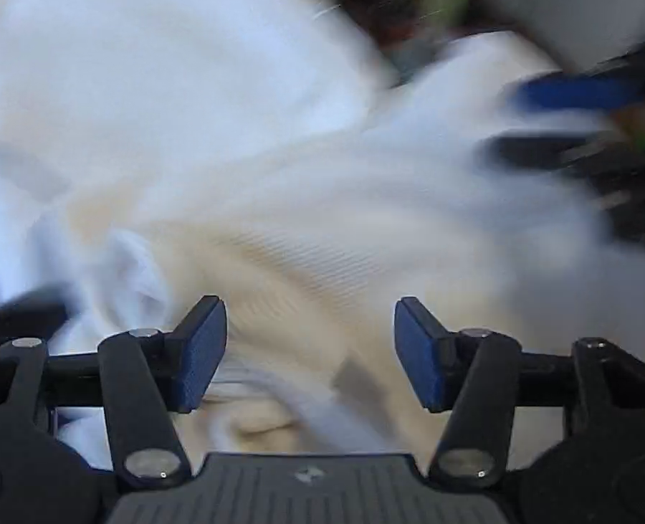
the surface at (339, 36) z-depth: 31.9 centimeters.
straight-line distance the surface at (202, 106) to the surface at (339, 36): 11.6 centimeters.
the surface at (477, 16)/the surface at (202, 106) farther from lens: The surface at (477, 16).
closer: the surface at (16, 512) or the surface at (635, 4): The surface at (16, 512).
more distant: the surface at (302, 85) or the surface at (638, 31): The surface at (638, 31).
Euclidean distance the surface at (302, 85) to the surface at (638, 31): 254.3 centimeters.
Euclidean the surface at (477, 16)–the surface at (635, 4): 89.0 centimeters.
